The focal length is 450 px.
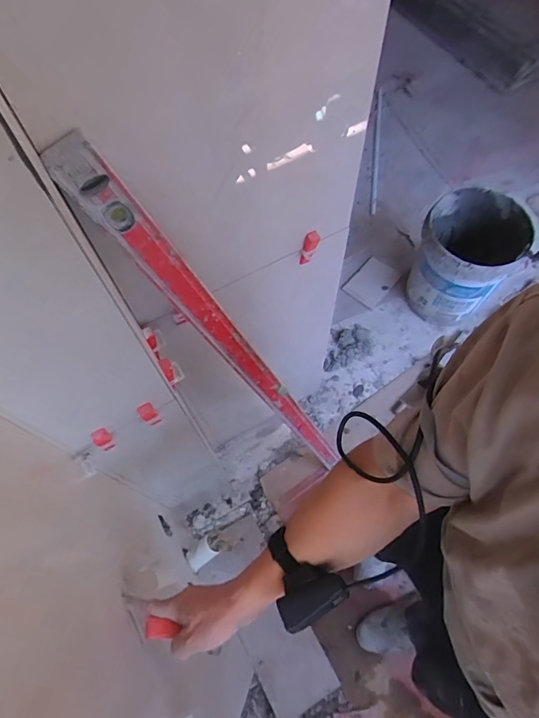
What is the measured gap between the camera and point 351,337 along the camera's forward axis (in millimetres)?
1506

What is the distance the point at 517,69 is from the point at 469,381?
7.886ft

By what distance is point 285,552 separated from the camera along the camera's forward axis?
0.478 m

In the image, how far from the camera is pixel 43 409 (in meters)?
0.517

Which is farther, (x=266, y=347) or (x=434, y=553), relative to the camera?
(x=266, y=347)

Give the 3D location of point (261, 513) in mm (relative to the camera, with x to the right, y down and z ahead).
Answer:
(-23, 443, 1295)

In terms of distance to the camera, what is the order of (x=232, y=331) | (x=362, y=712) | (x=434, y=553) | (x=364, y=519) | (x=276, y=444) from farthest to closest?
(x=276, y=444)
(x=362, y=712)
(x=434, y=553)
(x=232, y=331)
(x=364, y=519)

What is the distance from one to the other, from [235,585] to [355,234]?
148.5 cm

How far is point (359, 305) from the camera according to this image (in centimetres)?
155.7

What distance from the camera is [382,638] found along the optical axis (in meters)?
1.118

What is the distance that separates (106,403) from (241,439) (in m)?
0.817

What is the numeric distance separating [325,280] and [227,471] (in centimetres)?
64.3

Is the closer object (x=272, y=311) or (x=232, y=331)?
(x=232, y=331)

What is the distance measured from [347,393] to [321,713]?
83.4 centimetres

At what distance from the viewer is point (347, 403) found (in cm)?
142.3

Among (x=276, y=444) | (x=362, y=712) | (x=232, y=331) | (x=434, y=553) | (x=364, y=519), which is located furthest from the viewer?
(x=276, y=444)

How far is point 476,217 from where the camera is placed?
1.373 m

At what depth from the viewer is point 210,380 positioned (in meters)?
1.219

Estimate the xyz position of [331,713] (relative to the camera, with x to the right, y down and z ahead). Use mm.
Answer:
(148, 850, 1083)

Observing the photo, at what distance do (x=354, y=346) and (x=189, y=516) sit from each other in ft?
2.420

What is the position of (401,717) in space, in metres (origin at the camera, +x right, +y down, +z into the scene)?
(0.313, 0.849, 1.068)

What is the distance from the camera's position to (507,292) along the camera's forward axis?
5.093ft

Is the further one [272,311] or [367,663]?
[272,311]
